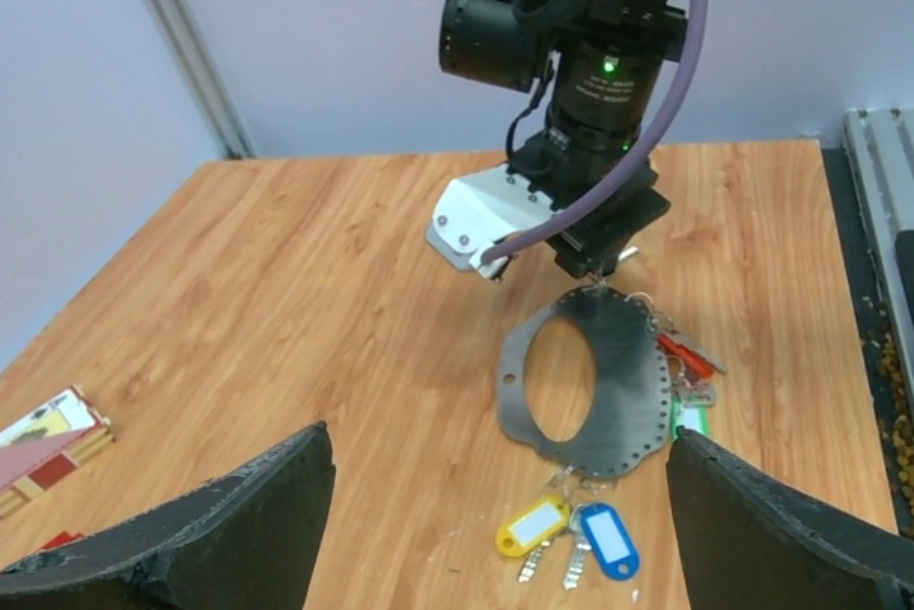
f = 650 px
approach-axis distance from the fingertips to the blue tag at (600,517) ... 9 centimeters
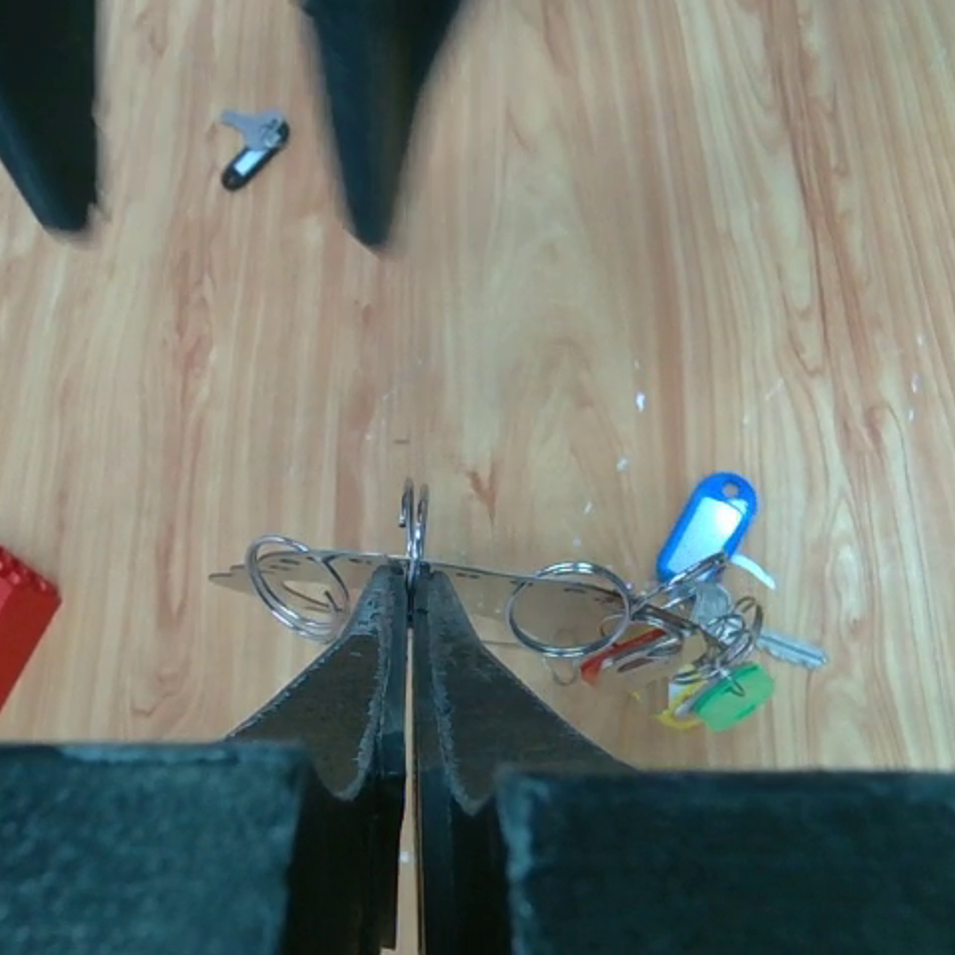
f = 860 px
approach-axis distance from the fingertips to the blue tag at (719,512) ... 10 centimeters
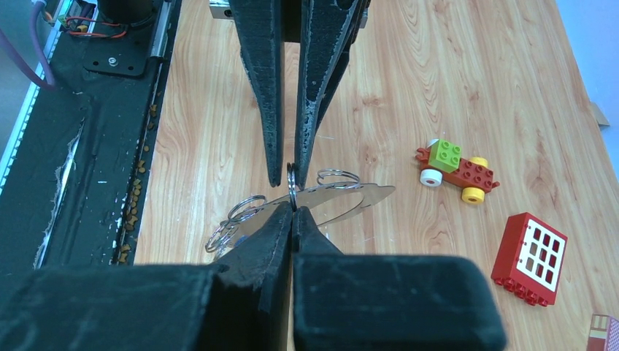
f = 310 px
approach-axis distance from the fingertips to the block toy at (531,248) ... 10 centimeters
